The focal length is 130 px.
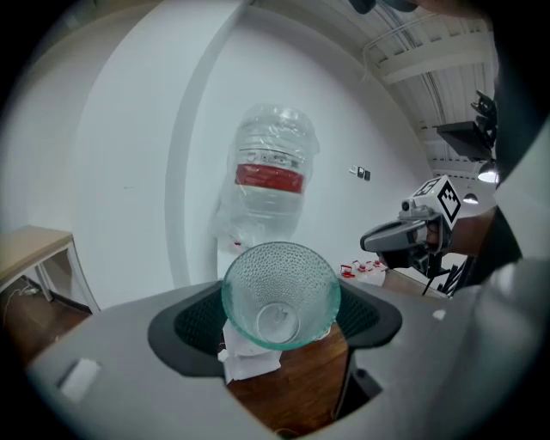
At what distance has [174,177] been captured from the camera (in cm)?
42.1

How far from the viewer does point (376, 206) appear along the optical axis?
1380 mm

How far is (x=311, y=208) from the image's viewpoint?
941 mm

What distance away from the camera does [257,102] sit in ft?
2.096

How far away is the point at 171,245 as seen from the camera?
428mm

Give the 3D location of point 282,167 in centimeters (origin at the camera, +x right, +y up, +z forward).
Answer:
(1.5, 14.3, 34.7)

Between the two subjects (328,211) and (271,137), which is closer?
(271,137)

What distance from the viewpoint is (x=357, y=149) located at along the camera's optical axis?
106.9 cm

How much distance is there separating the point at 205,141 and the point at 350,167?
3.792ft

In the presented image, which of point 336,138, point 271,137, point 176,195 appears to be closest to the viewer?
point 271,137

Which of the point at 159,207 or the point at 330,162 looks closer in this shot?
the point at 159,207

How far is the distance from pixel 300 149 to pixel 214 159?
0.491 m

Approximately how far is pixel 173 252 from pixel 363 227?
1656mm

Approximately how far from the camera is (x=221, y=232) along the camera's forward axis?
398 millimetres

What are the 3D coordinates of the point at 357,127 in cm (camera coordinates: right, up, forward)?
(80.6, 91.6, 102.8)

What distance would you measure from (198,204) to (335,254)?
1194 mm

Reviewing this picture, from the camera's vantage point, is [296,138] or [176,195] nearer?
[296,138]

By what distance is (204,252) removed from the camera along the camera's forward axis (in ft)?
2.249

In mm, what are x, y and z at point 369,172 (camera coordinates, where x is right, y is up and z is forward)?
(1023, 508, 1210)

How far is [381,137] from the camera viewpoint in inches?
49.31

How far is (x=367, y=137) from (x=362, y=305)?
1699mm

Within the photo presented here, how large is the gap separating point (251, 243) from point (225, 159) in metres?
0.520

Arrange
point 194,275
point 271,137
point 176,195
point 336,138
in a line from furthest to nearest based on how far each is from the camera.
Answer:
point 336,138 → point 194,275 → point 176,195 → point 271,137
